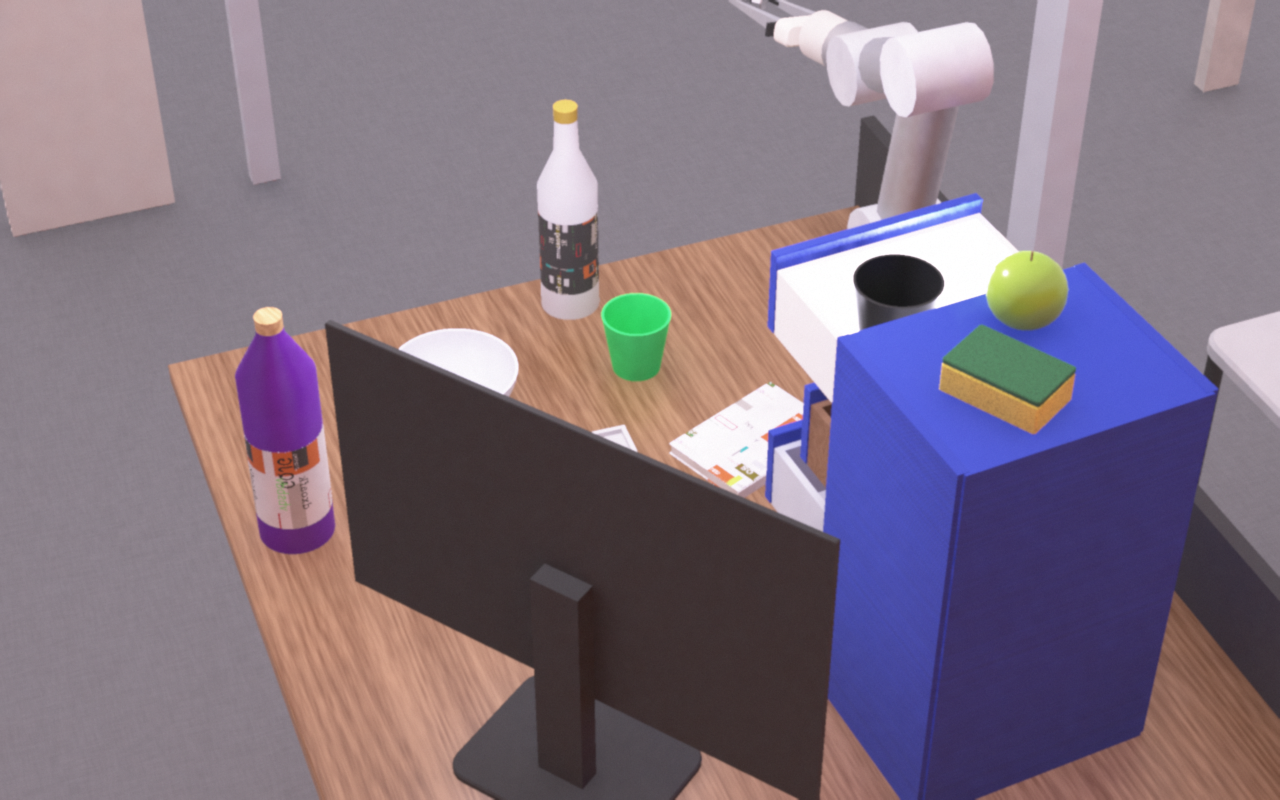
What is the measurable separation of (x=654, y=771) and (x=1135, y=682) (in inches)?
19.64

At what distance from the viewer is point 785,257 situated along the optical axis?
217.4cm

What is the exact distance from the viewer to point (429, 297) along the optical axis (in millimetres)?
4124

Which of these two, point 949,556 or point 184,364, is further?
point 184,364

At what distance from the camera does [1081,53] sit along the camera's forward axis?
373.0cm

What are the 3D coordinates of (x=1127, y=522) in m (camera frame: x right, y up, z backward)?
(0.458, -0.115, -2.041)

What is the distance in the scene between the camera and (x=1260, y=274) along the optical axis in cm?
417.8

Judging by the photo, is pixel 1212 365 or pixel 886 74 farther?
pixel 1212 365

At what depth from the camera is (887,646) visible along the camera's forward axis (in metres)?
2.136

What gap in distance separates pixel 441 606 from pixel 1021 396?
654 mm

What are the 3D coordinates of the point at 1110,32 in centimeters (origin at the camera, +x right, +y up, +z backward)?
(105.6, 82.4, -487.7)

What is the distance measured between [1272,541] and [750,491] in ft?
4.578

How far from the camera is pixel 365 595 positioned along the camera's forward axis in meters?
2.439

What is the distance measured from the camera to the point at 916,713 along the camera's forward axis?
2.117 metres

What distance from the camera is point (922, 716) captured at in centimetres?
210.6

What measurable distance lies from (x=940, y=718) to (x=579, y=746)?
36.0 centimetres

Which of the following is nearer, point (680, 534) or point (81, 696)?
point (680, 534)
